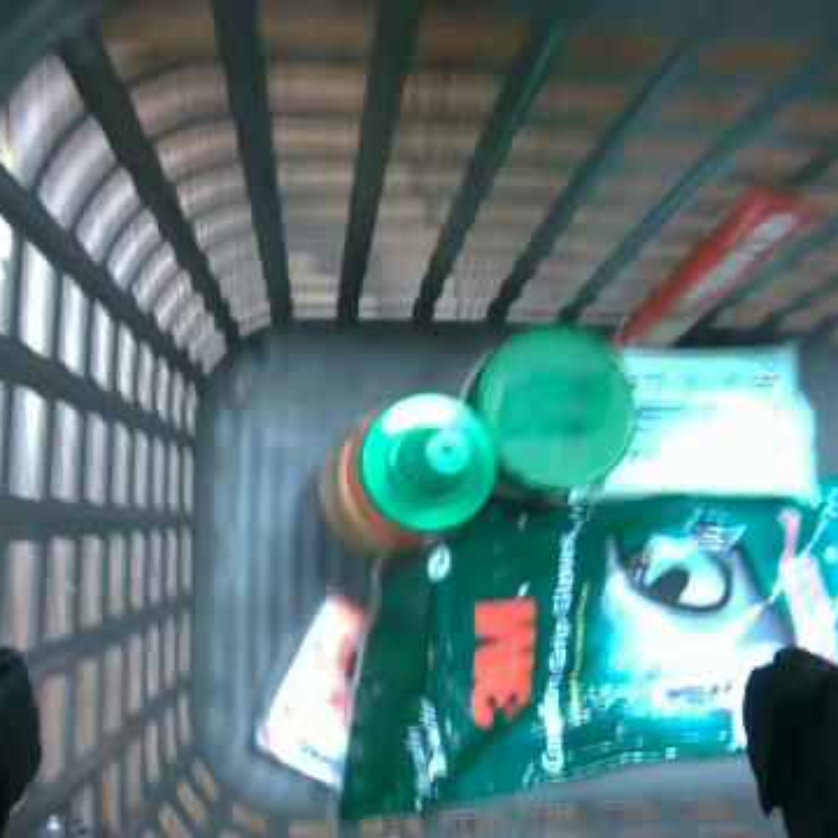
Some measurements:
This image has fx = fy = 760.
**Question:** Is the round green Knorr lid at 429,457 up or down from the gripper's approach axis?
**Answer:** down

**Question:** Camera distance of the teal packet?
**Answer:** 34.9 cm

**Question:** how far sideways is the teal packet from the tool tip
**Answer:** 7.9 cm right

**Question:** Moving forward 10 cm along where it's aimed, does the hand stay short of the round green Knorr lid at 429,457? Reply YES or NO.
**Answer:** YES

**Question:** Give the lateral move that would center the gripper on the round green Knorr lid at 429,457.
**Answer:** 1.0 cm right

